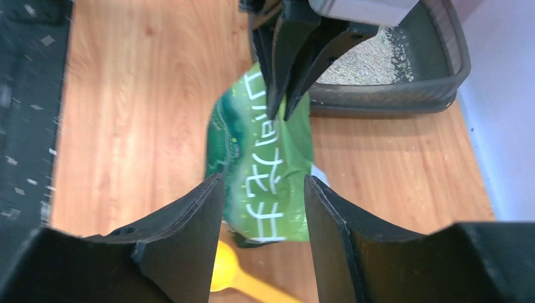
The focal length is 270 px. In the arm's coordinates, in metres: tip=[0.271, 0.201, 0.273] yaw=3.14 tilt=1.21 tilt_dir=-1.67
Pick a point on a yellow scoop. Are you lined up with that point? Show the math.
Yellow scoop: pixel (229, 277)
Spot straight below the gripper: (229, 205)
Gap right in the picture ≈ 0.014 m
Gap up in the picture ≈ -0.073 m
Picture right, in the arm's axes = (cos(yaw), sin(yaw)) = (cos(3.14), sin(3.14)) = (-1.000, 0.002)
Picture up, in the arm's axes = (-sin(yaw), cos(yaw)) = (-0.002, -1.000)
Move = gap right × picture right + gap up × picture up = 0.014 × (-1.000, 0.002) + (-0.073) × (-0.002, -1.000) = (-0.014, 0.073) m
New position = tip + move = (0.271, 0.201) + (-0.014, 0.073) = (0.257, 0.274) m
Distance to move = √((-0.014)² + 0.073²) = 0.074 m
Lined up (within 0.02 m)? 0.074 ≥ 0.02, so no
